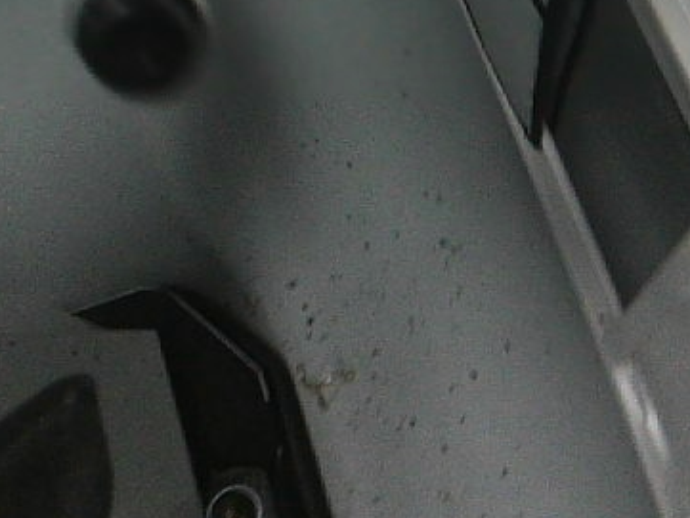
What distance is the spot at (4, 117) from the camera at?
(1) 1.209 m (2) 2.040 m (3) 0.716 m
(1) 1.209 m

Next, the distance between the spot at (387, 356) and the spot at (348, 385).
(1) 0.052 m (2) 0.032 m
(1) 0.052 m

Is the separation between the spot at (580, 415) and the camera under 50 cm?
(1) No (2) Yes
(1) No

